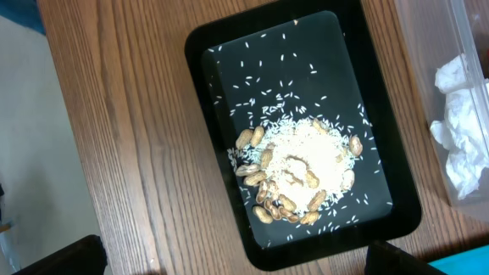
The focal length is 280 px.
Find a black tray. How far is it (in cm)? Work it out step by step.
Location: (326, 37)
Opposite edges: (216, 155), (389, 103)
Apparent size = √((389 - 216)² + (155 - 103)²) = 181 px
Physical size ≈ 19.2 cm
Distance = focal length × physical size / apparent size = 280 × 19.2 / 181 = 29.7 cm
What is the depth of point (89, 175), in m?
0.344
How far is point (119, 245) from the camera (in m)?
0.344
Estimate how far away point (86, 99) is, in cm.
34.0
